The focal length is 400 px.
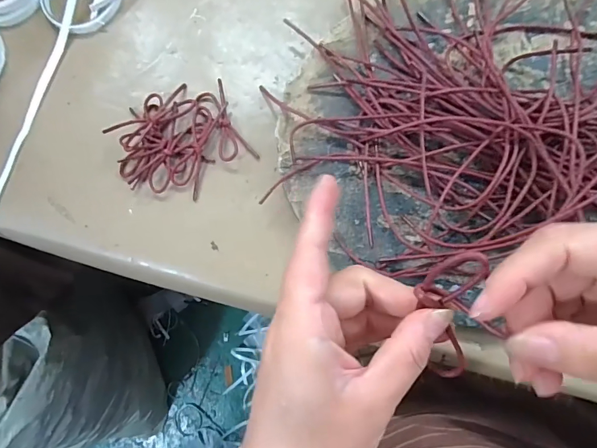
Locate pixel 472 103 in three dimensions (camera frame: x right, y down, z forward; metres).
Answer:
(0.128, -0.087, 0.319)

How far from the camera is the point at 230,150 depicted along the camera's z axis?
1.170 ft

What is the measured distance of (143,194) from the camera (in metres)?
0.359

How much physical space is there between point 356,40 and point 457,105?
0.329 ft

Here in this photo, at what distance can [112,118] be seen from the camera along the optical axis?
0.374 metres

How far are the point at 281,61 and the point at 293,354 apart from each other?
0.295m

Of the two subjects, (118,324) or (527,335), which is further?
(118,324)

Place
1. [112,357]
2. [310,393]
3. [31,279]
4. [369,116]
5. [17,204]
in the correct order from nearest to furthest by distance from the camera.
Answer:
1. [310,393]
2. [369,116]
3. [17,204]
4. [31,279]
5. [112,357]

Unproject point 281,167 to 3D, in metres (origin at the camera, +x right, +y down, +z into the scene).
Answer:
(-0.015, -0.044, 0.338)

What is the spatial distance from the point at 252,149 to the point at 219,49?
0.102 m

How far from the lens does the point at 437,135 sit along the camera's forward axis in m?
0.317

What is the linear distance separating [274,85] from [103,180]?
172 mm

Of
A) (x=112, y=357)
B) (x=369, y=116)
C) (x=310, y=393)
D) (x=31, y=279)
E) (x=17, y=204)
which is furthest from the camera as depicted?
(x=112, y=357)

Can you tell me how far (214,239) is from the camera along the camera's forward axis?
34.1 centimetres

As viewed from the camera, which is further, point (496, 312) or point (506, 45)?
point (506, 45)

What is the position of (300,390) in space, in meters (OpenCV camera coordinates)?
(0.001, 0.065, 0.151)

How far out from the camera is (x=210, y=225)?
345 mm

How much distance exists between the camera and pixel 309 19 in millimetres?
382

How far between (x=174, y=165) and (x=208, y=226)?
0.062 metres

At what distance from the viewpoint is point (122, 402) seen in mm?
818

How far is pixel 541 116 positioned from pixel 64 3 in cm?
42.2

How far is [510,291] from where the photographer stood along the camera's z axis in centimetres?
15.8
